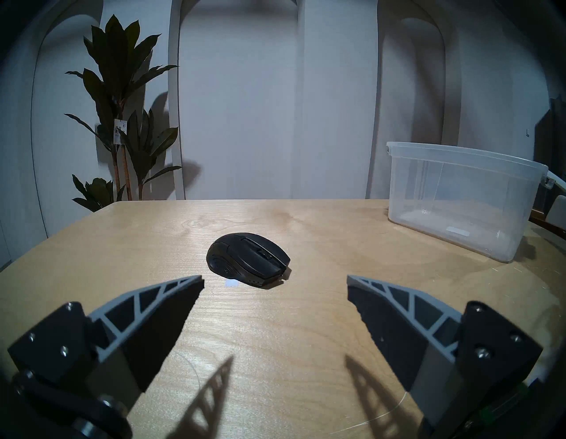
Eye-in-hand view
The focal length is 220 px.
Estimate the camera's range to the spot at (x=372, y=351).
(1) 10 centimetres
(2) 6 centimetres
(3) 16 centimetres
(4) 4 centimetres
3
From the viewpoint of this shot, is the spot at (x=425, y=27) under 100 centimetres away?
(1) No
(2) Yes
1
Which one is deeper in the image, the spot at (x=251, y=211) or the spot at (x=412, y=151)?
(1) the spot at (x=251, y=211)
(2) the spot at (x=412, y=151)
1
